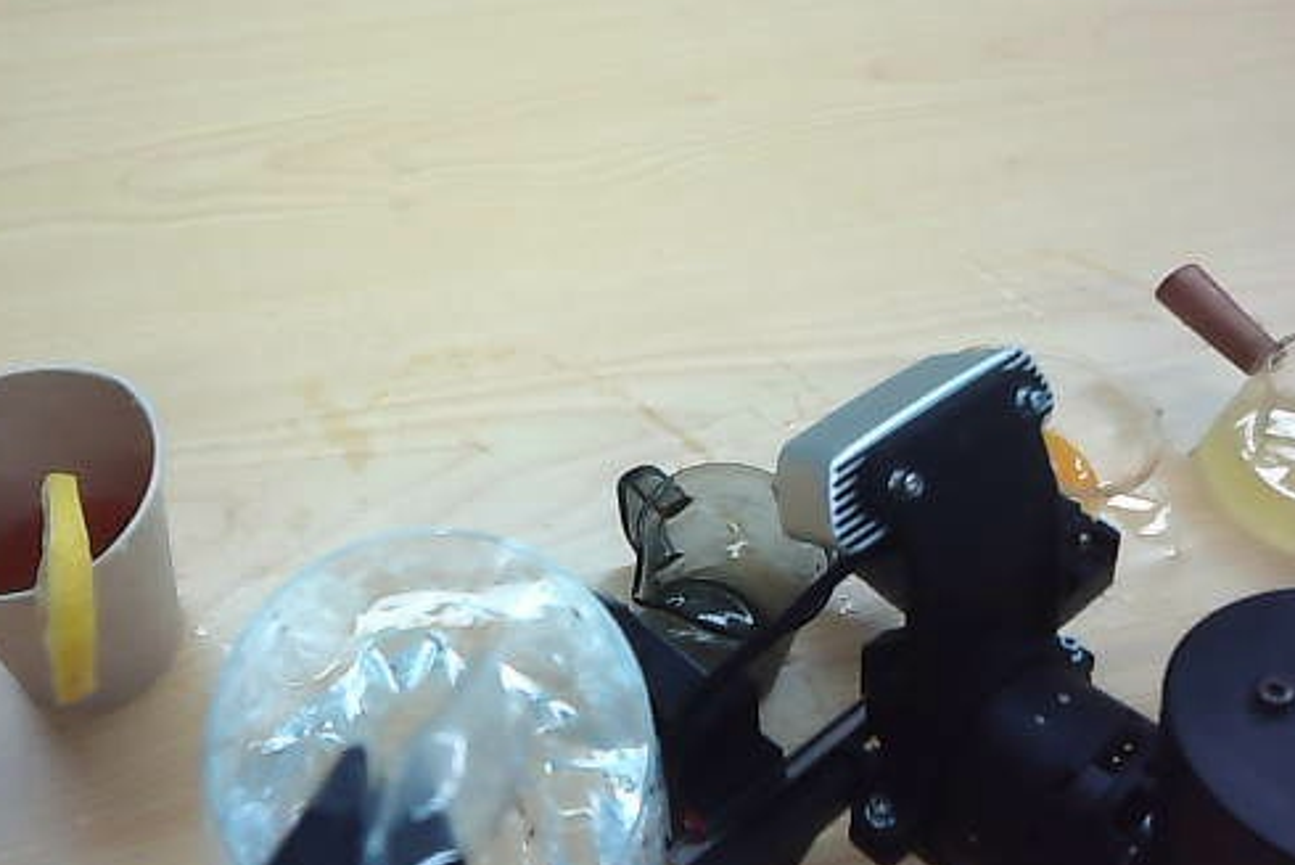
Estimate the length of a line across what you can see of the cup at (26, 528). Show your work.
Real size ≈ 10.4 cm
Edge pixels: (7, 373), (48, 704)
Size in the image = √((48 − 7)² + (704 − 373)²) = 334 px
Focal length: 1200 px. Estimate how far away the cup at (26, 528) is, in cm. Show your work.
Distance = focal length × real size / size in the image = 1200 × 10.4 / 334 = 37.4 cm
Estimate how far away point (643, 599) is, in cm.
38.6
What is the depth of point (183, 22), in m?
0.623
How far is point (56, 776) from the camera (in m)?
0.364
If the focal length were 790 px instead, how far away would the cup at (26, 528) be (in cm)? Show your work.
Distance = focal length × real size / size in the image = 790 × 10.4 / 334 = 24.6 cm
